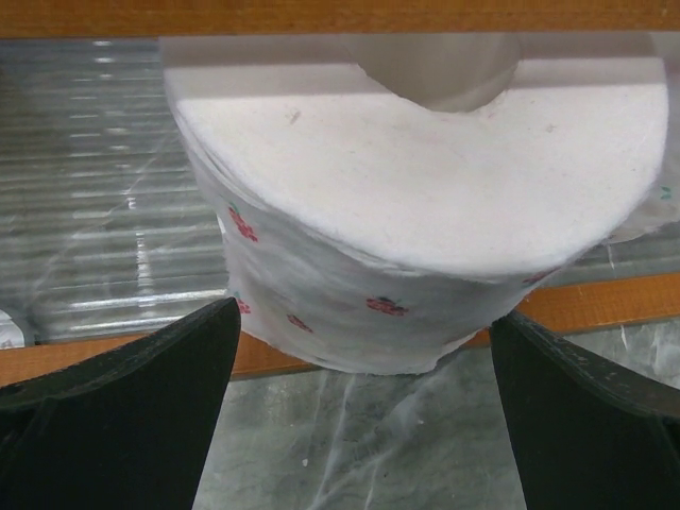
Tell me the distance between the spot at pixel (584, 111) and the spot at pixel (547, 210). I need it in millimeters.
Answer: 26
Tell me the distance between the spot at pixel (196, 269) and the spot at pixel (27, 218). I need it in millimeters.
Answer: 79
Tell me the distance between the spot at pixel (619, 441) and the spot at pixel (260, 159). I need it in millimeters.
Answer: 74
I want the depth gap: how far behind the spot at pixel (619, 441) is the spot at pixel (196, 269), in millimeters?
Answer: 150
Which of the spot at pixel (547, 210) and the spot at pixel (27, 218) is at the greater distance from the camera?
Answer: spot at pixel (27, 218)
